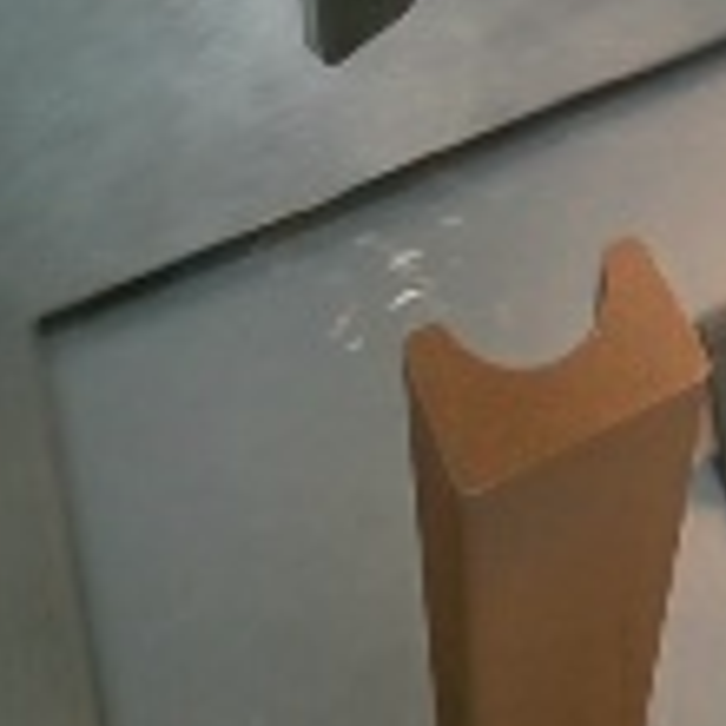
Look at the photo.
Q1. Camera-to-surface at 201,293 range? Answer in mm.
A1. about 402 millimetres

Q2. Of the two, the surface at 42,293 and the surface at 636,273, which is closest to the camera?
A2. the surface at 636,273

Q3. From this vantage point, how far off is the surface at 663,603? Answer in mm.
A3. about 214 millimetres

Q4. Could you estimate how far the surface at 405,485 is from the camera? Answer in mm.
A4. about 349 millimetres

